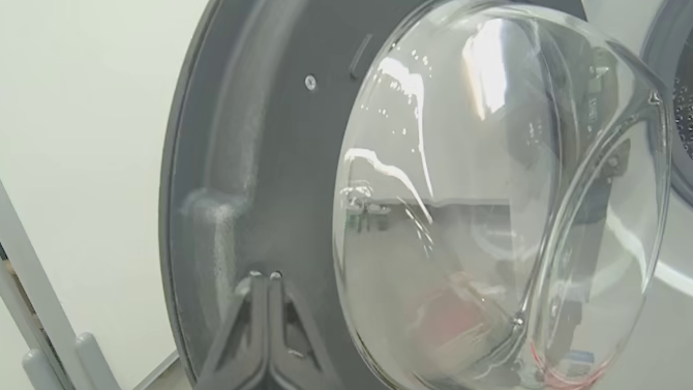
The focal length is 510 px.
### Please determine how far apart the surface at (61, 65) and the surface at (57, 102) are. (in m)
0.049 meters.

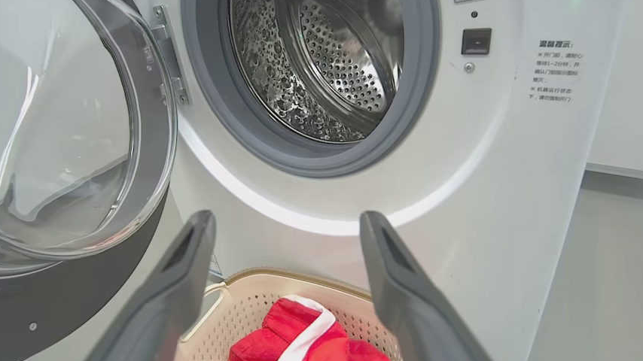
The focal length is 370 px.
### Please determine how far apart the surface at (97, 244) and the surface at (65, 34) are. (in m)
0.192 meters.

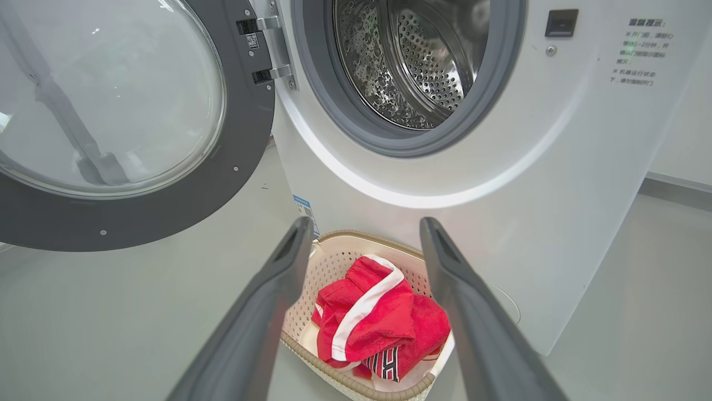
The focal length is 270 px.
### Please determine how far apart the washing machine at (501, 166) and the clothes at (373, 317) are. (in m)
0.251 meters.

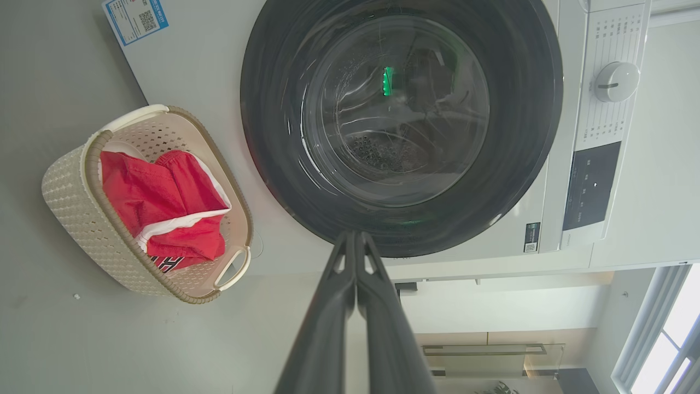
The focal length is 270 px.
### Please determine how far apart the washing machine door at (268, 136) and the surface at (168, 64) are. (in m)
0.203 meters.

